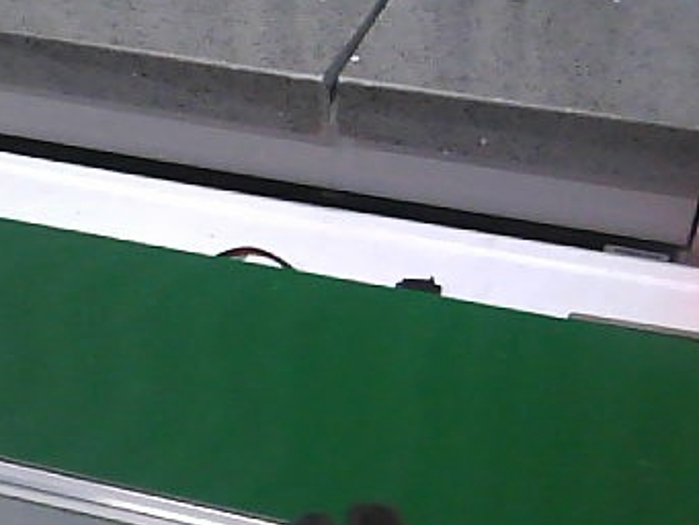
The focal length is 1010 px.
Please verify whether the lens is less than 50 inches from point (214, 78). Yes.
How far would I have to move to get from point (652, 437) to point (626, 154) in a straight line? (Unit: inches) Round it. About 9 inches.
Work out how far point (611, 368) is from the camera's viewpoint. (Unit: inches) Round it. About 17 inches.
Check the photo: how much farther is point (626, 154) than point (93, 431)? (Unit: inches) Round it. About 7 inches.
